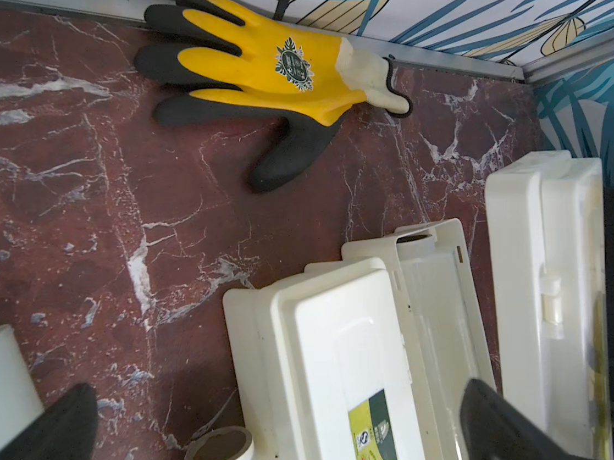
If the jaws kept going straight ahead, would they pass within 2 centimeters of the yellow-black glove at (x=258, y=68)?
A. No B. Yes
A. No
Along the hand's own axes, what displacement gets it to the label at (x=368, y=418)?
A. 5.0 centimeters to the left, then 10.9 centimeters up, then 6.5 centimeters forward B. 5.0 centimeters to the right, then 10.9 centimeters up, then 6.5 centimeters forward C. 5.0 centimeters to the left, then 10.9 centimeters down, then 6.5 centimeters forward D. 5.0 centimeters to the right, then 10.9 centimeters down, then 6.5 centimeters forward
D. 5.0 centimeters to the right, then 10.9 centimeters down, then 6.5 centimeters forward
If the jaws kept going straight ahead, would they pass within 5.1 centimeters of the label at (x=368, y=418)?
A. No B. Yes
A. No
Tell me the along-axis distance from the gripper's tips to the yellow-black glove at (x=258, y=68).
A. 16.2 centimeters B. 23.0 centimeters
B. 23.0 centimeters
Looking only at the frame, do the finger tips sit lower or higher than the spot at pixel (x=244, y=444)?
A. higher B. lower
A. higher
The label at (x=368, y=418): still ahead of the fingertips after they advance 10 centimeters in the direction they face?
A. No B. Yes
A. No
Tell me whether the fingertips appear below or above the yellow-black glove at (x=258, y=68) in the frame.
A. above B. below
B. below
